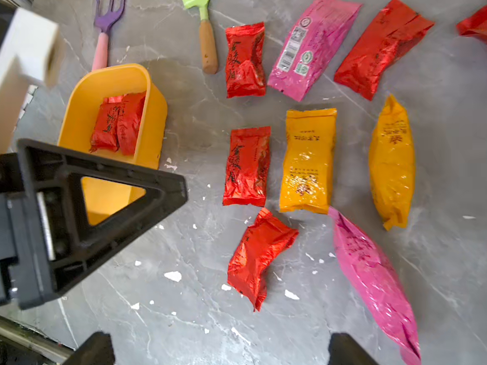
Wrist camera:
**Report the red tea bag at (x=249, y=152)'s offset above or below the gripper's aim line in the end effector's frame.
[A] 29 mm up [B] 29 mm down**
B

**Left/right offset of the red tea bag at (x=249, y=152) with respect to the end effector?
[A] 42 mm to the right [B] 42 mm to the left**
A

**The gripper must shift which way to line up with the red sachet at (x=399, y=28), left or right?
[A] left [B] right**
B

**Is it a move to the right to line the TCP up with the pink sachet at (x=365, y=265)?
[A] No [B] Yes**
B

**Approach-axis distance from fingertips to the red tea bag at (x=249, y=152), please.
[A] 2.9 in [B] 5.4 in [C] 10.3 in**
C

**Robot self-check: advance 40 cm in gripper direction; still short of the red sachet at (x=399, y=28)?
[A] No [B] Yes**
A

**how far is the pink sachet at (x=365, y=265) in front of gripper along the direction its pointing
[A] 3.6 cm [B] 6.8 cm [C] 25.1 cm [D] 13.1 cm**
D

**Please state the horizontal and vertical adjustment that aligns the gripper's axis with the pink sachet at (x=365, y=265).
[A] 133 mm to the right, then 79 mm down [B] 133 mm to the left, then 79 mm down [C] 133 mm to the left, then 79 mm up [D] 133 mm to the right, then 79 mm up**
A

